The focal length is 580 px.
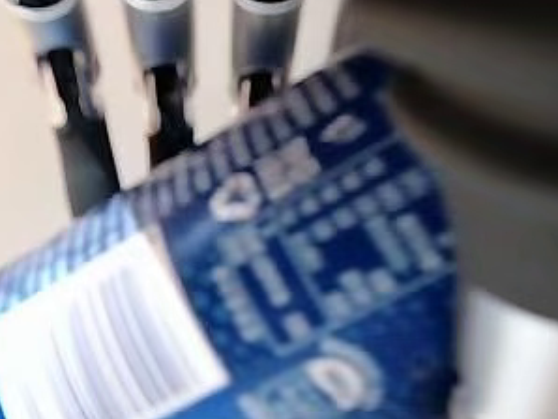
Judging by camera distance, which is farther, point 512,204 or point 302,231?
point 302,231

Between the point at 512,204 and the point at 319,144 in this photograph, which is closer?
the point at 512,204

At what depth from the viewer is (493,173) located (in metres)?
0.064

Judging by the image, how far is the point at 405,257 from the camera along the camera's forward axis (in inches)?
3.57

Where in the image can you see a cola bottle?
(182, 373)

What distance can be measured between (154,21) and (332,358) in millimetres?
97

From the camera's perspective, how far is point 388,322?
3.60 inches

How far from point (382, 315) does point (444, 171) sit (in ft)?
0.099

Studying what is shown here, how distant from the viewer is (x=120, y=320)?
3.76 inches

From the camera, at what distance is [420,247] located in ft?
0.298

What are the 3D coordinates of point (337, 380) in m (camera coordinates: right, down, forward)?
(0.010, 0.028, 0.093)

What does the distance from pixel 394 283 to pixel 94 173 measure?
8.5 centimetres

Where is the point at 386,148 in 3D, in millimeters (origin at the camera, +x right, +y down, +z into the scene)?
(16, -9, 94)

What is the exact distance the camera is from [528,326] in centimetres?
7.5

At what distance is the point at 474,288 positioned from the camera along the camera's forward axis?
79 millimetres

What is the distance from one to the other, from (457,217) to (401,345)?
2.8cm

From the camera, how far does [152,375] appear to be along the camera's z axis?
9.3 cm

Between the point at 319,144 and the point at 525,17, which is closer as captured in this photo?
the point at 525,17
